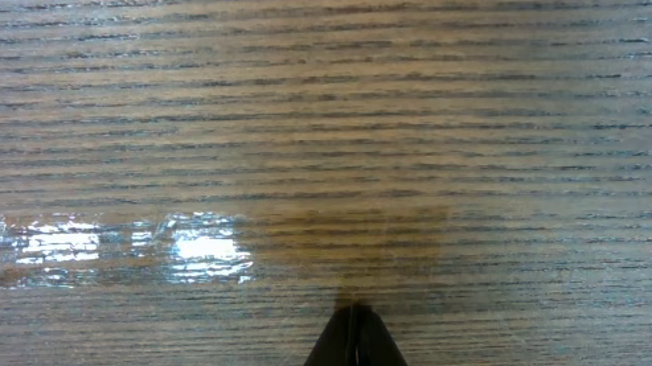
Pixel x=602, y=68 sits 7 cm from the camera.
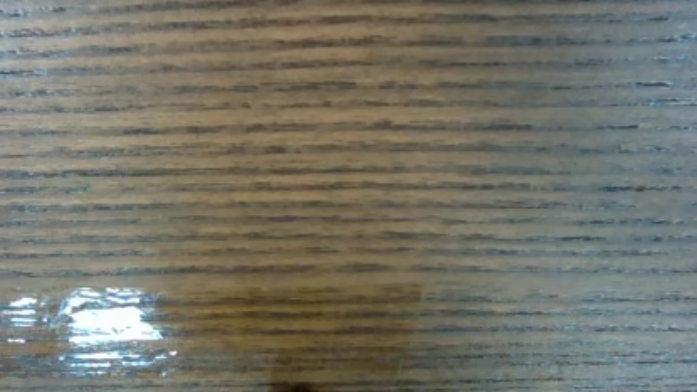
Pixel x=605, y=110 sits 8 cm from the camera.
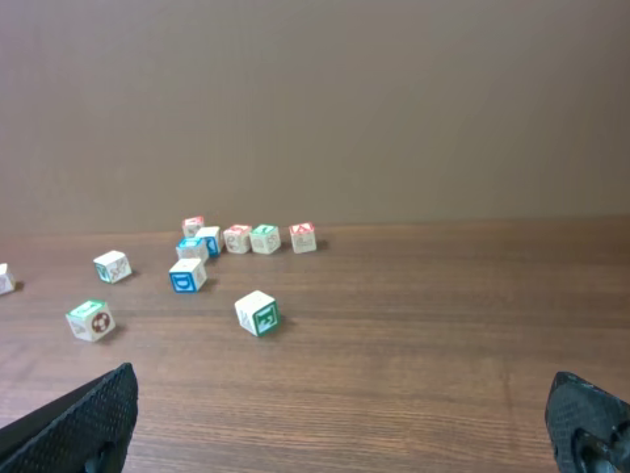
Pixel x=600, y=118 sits 51 cm from the camera.
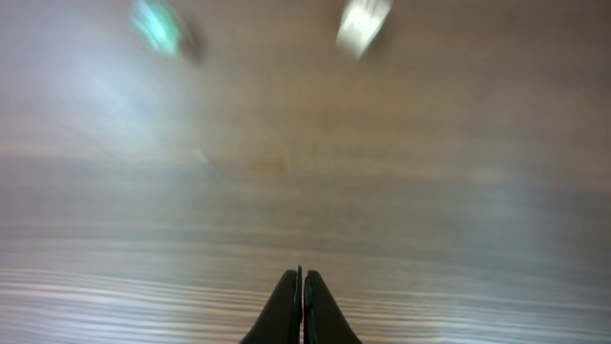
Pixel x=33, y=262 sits 31 cm from the camera.
